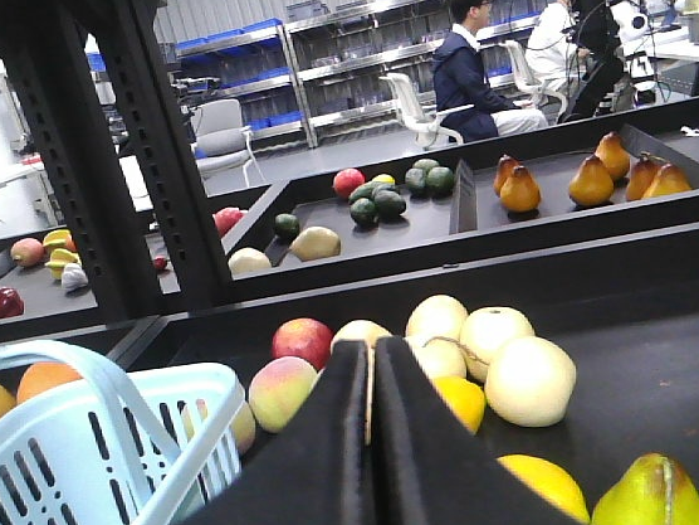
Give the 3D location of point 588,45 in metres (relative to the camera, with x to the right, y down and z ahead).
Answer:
(0.882, -0.798, 2.244)

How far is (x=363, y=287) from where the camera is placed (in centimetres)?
82.5

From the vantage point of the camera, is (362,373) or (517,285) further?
(517,285)

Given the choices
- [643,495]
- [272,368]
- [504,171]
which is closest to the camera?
[643,495]

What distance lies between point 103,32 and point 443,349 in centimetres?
56.8

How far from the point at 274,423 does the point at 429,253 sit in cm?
36.7

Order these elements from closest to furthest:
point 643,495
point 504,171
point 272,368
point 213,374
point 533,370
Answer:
point 643,495 < point 213,374 < point 533,370 < point 272,368 < point 504,171

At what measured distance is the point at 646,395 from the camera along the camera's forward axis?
587 millimetres

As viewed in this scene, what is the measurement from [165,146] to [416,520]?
834 millimetres

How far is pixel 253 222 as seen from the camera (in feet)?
4.261

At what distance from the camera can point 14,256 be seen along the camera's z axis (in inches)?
65.56

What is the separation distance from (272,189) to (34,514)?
1122mm

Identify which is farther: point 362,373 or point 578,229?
point 578,229

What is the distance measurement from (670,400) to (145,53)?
2.424 feet

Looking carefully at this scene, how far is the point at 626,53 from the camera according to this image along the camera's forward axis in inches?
85.86

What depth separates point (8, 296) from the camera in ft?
4.129

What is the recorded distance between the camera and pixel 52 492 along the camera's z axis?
528 mm

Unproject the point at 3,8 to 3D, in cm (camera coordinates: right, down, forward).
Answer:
(-42.8, -31.5, 77.2)

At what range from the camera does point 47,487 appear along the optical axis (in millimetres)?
524

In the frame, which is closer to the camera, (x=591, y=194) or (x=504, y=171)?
(x=591, y=194)

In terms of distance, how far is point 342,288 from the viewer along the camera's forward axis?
83.7cm

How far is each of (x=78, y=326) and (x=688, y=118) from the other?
1.383 metres

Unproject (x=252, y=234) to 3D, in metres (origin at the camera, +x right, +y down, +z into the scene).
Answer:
(-0.198, -0.056, 1.267)
